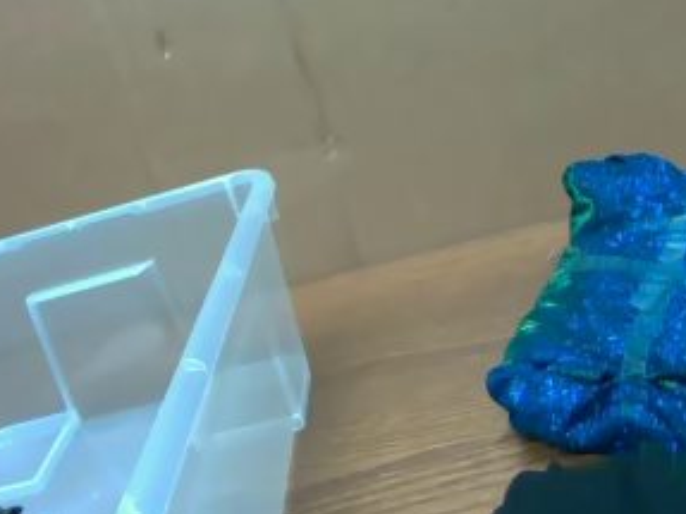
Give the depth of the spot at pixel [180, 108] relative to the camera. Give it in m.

Roughly 0.624 meters.

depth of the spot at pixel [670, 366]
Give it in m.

It's roughly 0.341 meters from the lens.

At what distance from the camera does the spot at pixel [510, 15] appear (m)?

0.571 meters, roughly.

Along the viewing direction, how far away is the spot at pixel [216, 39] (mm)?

I'd say 601 millimeters.

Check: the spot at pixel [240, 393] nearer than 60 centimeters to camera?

yep

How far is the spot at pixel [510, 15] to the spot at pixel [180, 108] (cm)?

Estimated: 26.5 centimeters.

